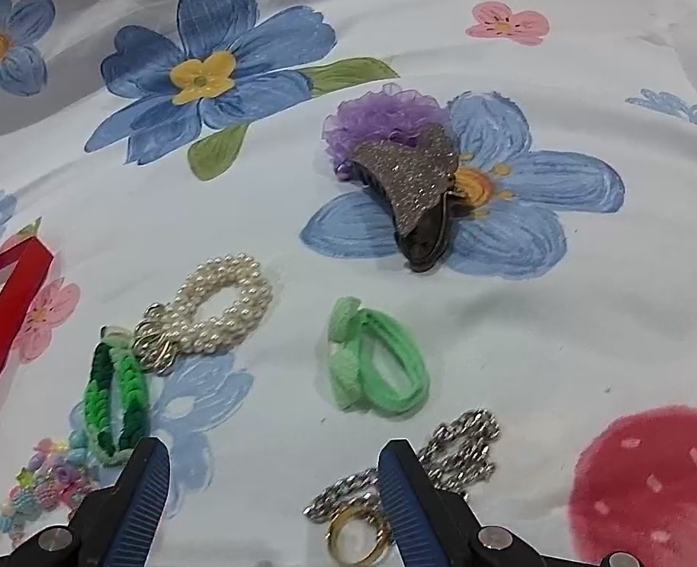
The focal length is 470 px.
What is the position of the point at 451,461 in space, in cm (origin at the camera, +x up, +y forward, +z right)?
(-6.3, 16.0, 3.9)

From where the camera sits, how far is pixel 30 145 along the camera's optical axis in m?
0.470

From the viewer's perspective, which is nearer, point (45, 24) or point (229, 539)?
point (229, 539)

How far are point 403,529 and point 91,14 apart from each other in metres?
0.590

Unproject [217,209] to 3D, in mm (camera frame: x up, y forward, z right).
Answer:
(51, 305, -87)

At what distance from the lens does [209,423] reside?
0.653 feet

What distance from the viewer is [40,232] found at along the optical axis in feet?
1.216

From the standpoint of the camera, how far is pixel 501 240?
21.9cm

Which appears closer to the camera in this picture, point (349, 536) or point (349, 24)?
point (349, 536)

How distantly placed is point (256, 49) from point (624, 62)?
1.170ft

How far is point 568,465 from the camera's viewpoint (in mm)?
144

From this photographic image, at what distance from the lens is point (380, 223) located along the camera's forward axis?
0.843ft

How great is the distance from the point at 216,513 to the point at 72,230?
298mm

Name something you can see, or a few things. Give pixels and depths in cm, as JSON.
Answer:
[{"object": "floral bedsheet", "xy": [640, 259], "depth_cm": 19.2}]

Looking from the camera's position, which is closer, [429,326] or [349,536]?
[349,536]

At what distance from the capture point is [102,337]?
239 millimetres

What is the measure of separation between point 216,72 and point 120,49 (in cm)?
13.6

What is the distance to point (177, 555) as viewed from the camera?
6.12 inches
